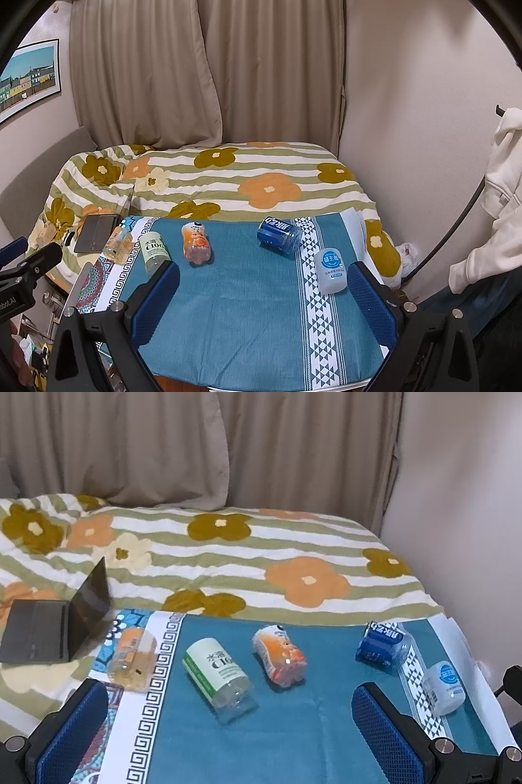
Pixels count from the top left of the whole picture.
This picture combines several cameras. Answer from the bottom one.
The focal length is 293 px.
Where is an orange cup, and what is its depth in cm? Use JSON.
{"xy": [279, 658], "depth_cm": 40.5}
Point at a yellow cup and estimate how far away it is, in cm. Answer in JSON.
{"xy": [134, 658], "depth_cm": 38.5}
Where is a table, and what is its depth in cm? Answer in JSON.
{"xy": [281, 782], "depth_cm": 30.8}
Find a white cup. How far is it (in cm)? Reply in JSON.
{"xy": [443, 688], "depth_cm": 35.7}
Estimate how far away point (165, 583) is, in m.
0.932
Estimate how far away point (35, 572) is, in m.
0.893
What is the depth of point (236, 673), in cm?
37.3
